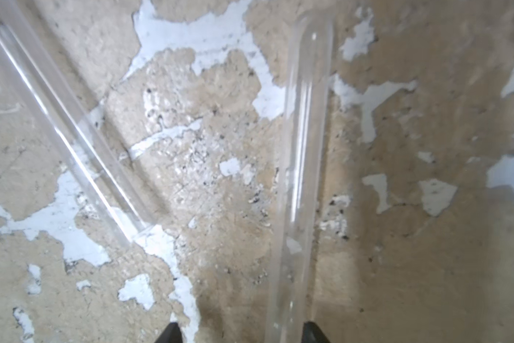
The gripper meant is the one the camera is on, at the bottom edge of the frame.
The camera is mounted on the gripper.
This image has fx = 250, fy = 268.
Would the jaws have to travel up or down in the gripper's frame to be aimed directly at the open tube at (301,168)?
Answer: up
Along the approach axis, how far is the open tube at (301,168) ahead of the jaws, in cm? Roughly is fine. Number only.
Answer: 3
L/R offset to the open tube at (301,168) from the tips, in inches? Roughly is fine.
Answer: right: 1
